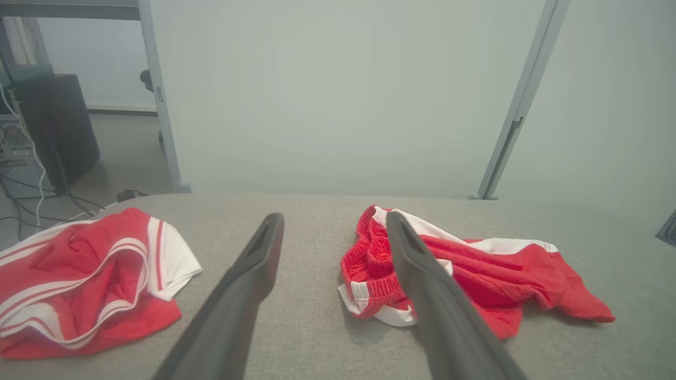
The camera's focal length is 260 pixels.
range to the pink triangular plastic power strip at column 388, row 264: Not in view.
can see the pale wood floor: No.
extra camera distance pixel column 102, row 180 compared to the garment at column 476, row 274: 41 inches.
